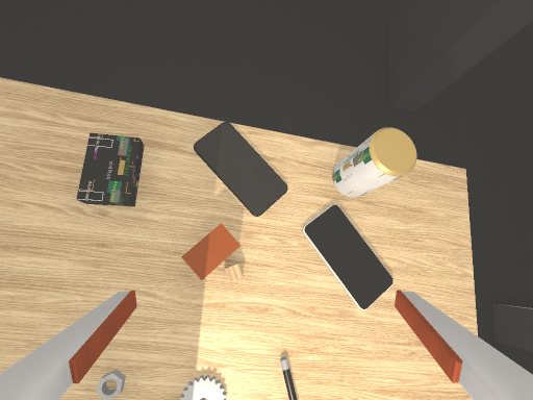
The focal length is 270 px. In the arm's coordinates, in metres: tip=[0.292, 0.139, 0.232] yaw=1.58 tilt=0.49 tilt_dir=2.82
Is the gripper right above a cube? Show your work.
Cube: at (233, 272)
Where the gripper would land: (231, 273)
Offset right in the image ≈ 0.003 m
Offset up in the image ≈ 0.001 m
Image right, in the arm's axes = (cos(yaw), sin(yaw)) = (cos(1.58), sin(1.58)) = (-0.009, 1.000)
Image up, in the arm's axes = (-sin(yaw), cos(yaw)) = (-1.000, -0.009)
Move = offset right * image right + offset up * image up = 0.003 * (-0.009, 1.000) + 0.001 * (-1.000, -0.009) = (-0.001, 0.003) m
Target = tip + move = (0.292, 0.139) + (-0.001, 0.003) = (0.291, 0.142) m
Length of the move = sqrt((-0.001)^2 + 0.003^2) = 0.003 m
Lined up (within 0.02 m)? 0.003 < 0.02, so yes
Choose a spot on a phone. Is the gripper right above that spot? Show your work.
Phone: at (240, 168)
Where the gripper would land: (231, 273)
Offset right in the image ≈ 0.011 m
Offset up in the image ≈ 0.156 m
Image right, in the arm's axes = (cos(yaw), sin(yaw)) = (cos(1.58), sin(1.58)) = (-0.009, 1.000)
Image up, in the arm's axes = (-sin(yaw), cos(yaw)) = (-1.000, -0.009)
Move = offset right * image right + offset up * image up = 0.011 * (-0.009, 1.000) + 0.156 * (-1.000, -0.009) = (-0.156, 0.010) m
Target = tip + move = (0.292, 0.139) + (-0.156, 0.010) = (0.136, 0.149) m
Length of the move = sqrt((-0.156)^2 + 0.010^2) = 0.156 m
Lined up (within 0.02 m)? 0.156 >= 0.02, so no
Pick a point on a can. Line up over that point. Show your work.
Can: at (375, 163)
Where the gripper would land: (231, 273)
Offset right in the image ≈ 0.168 m
Offset up in the image ≈ 0.132 m
Image right, in the arm's axes = (cos(yaw), sin(yaw)) = (cos(1.58), sin(1.58)) = (-0.009, 1.000)
Image up, in the arm's axes = (-sin(yaw), cos(yaw)) = (-1.000, -0.009)
Move = offset right * image right + offset up * image up = 0.168 * (-0.009, 1.000) + 0.132 * (-1.000, -0.009) = (-0.134, 0.167) m
Target = tip + move = (0.292, 0.139) + (-0.134, 0.167) = (0.158, 0.306) m
Length of the move = sqrt((-0.134)^2 + 0.167^2) = 0.214 m
Lined up before the move (within 0.02 m)? 0.214 >= 0.02, so no
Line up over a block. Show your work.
Block: at (210, 251)
Where the gripper would land: (231, 273)
Offset right in the image ≈ -0.028 m
Offset up in the image ≈ 0.028 m
Image right, in the arm's axes = (cos(yaw), sin(yaw)) = (cos(1.58), sin(1.58)) = (-0.009, 1.000)
Image up, in the arm's axes = (-sin(yaw), cos(yaw)) = (-1.000, -0.009)
Move = offset right * image right + offset up * image up = -0.028 * (-0.009, 1.000) + 0.028 * (-1.000, -0.009) = (-0.028, -0.028) m
Target = tip + move = (0.292, 0.139) + (-0.028, -0.028) = (0.264, 0.111) m
Length of the move = sqrt((-0.028)^2 + (-0.028)^2) = 0.040 m
Lined up before the move (within 0.02 m)? 0.040 >= 0.02, so no
